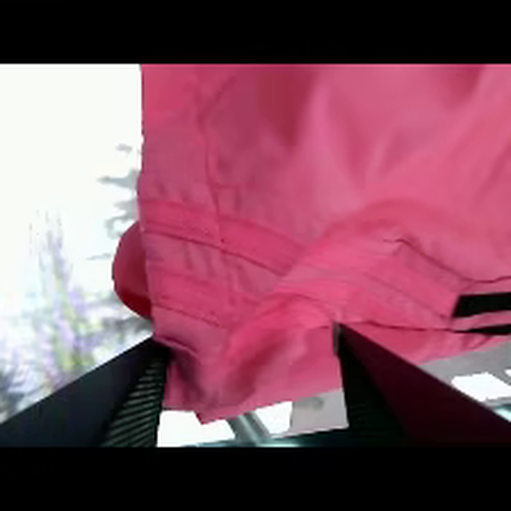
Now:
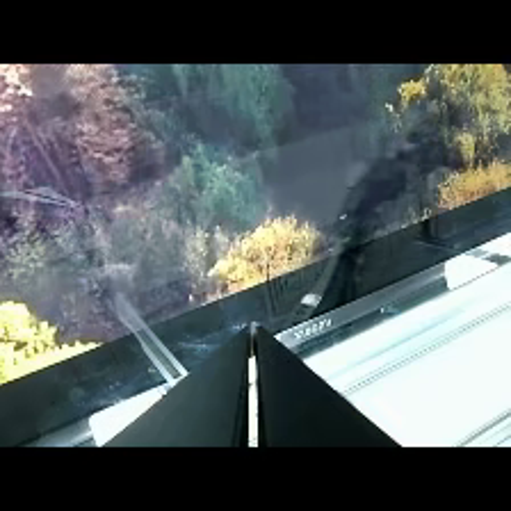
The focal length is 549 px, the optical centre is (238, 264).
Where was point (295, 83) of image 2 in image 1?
out of view
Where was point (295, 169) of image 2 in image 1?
out of view
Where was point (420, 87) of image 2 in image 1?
out of view
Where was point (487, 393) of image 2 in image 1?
out of view
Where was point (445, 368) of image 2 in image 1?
out of view
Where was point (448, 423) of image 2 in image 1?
out of view
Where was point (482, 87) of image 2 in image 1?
out of view
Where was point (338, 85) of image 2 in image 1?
out of view
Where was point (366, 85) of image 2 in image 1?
out of view
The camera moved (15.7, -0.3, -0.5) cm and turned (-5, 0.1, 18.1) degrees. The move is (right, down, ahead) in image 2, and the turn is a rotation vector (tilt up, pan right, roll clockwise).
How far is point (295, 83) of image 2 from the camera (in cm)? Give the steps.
Match in image 1: out of view, so can't triangulate
Depth by eye ≈ 30.3 cm
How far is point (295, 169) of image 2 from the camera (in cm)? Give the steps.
Match in image 1: out of view, so can't triangulate
Depth by eye ≈ 31.5 cm
